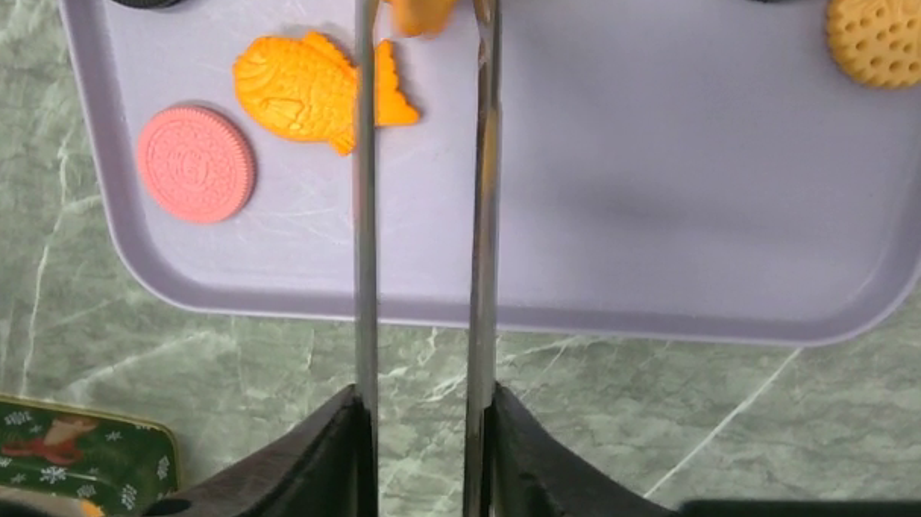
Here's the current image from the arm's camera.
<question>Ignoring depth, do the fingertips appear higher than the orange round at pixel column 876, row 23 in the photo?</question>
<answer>Nope.</answer>
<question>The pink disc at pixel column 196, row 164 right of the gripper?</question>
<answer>Nope</answer>
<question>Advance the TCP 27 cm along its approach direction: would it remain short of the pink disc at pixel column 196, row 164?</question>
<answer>Nope</answer>
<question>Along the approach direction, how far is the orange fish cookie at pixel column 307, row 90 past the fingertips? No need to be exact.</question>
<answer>About 11 cm, forward only.</answer>
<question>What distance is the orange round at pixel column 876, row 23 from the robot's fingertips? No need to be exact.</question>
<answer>Roughly 18 cm.</answer>
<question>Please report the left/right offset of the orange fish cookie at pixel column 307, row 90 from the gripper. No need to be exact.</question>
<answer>Best guess: 4 cm left.</answer>
